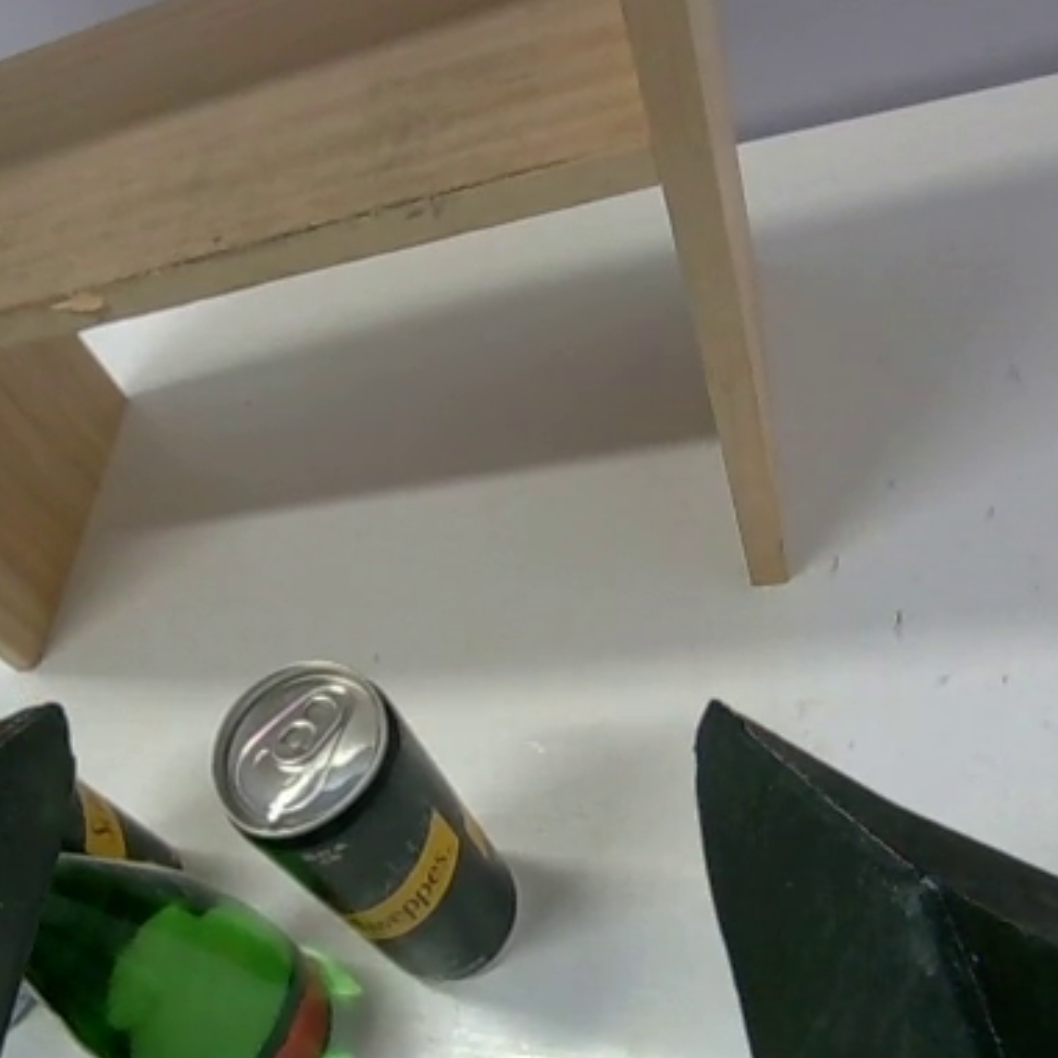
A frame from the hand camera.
The width of the dark can at pixel <329, 781> is 5.1 centimetres.
The range from the camera to the green Perrier bottle at pixel <181, 989> is 33.5 centimetres.
From the viewpoint of this photo, the dark can at pixel <329, 781> is 29.8 centimetres away.
